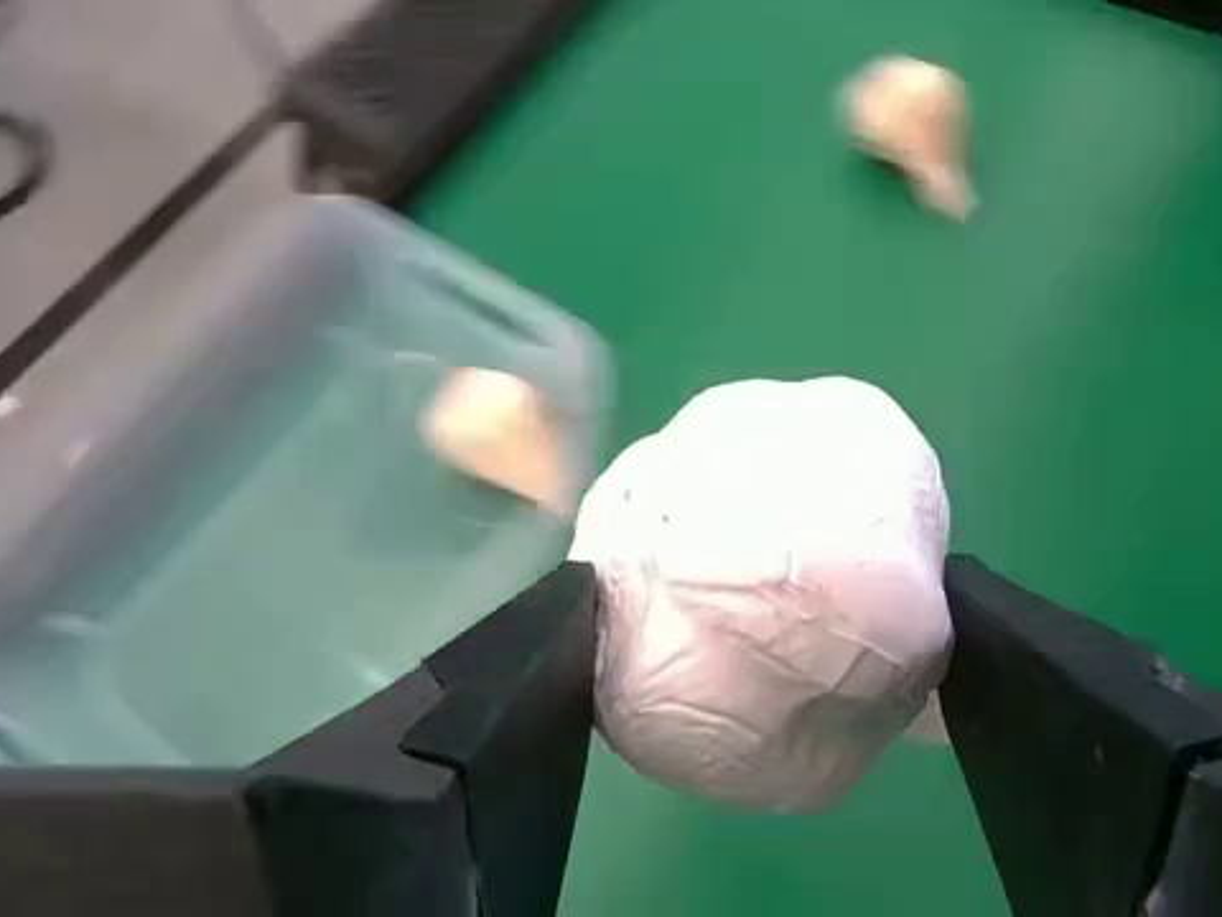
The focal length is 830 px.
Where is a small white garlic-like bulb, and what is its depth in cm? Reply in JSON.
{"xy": [902, 100], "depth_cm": 35.8}
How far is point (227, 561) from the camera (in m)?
0.315
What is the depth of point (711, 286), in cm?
36.2
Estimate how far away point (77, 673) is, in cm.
29.1
